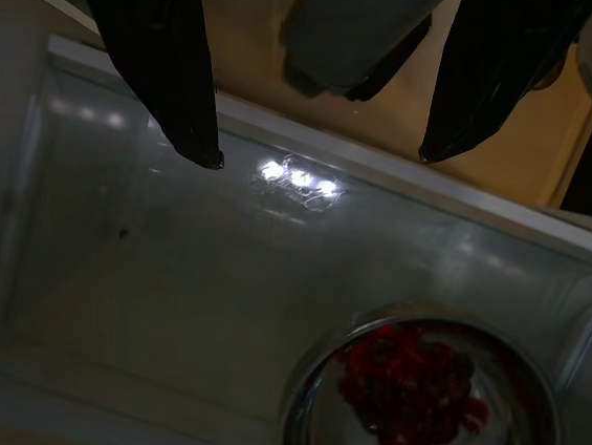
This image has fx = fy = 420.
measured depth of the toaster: Can't see any toaster.
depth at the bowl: 31.4 cm.
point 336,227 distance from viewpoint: 36.0 cm.
